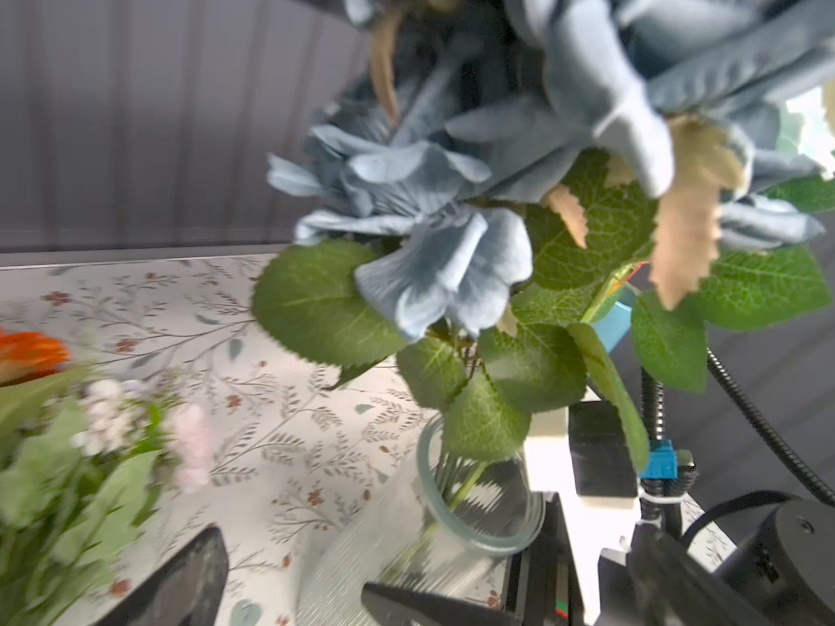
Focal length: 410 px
> Give the distance from the end effector fingertips to the vase at (416,545). Answer in millimetres.
124 mm
